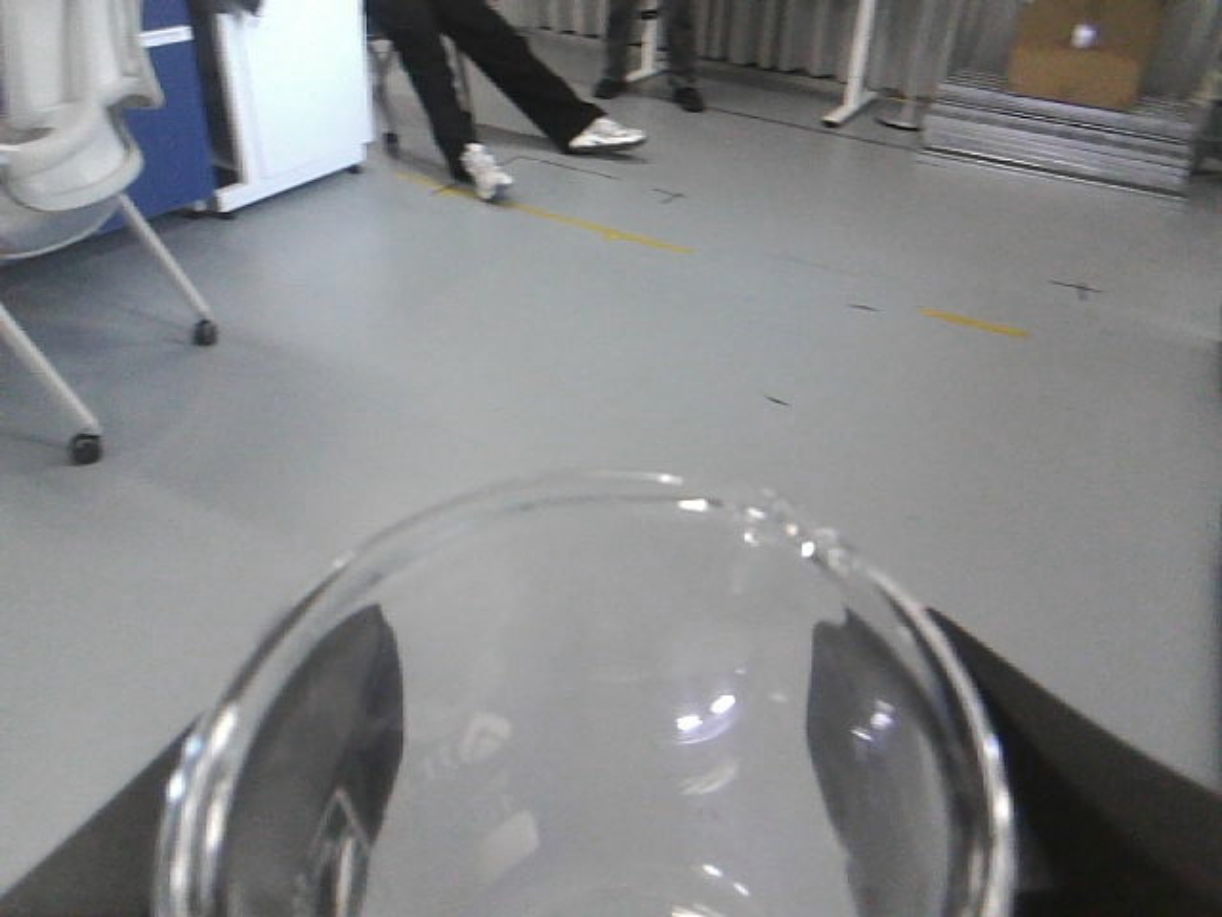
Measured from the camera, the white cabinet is 2.853 m away.
